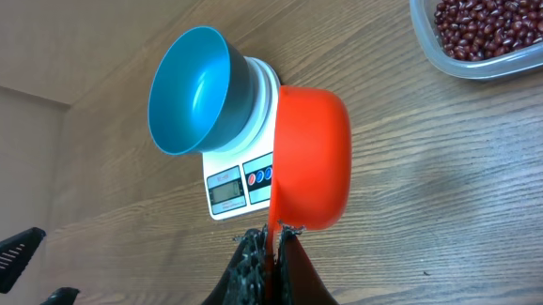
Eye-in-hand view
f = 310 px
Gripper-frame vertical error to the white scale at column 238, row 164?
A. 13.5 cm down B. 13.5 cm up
A.
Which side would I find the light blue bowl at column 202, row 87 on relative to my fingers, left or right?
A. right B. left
B.
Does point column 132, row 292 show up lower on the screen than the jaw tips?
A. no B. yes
B.
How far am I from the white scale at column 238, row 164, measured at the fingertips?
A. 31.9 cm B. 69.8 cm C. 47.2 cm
A.
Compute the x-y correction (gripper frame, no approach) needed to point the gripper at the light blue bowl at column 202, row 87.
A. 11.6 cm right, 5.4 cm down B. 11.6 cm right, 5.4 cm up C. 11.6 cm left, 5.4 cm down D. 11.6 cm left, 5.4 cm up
C.
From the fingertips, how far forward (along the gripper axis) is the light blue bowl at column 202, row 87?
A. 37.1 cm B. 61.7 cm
A.
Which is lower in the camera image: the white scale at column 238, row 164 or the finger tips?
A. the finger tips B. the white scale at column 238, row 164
A.
